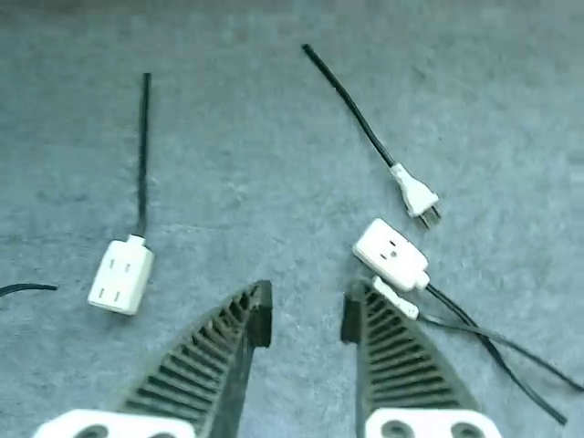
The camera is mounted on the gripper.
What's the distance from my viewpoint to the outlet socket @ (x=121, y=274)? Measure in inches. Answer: approximately 11.6 inches
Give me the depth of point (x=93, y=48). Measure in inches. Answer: approximately 13.8 inches
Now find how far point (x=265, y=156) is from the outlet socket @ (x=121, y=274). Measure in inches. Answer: approximately 5.5 inches
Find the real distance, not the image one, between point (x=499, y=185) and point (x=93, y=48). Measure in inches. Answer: approximately 14.0 inches
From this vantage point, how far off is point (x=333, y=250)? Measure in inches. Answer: approximately 12.5 inches
